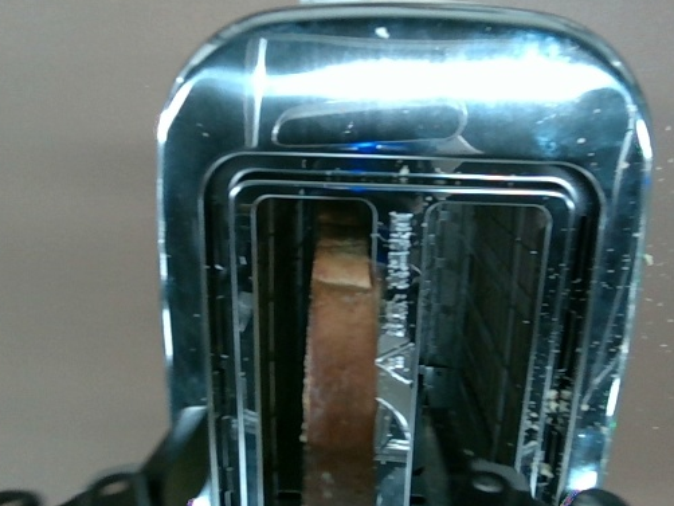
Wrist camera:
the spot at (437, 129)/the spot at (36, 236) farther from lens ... The spot at (36, 236)
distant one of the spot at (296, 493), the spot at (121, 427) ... The spot at (121, 427)
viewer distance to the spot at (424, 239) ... 16 cm
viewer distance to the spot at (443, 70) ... 14 cm
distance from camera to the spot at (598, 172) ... 15 cm
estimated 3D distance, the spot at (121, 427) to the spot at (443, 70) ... 37 cm
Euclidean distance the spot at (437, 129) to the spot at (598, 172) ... 5 cm
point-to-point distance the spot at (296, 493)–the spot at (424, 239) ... 11 cm
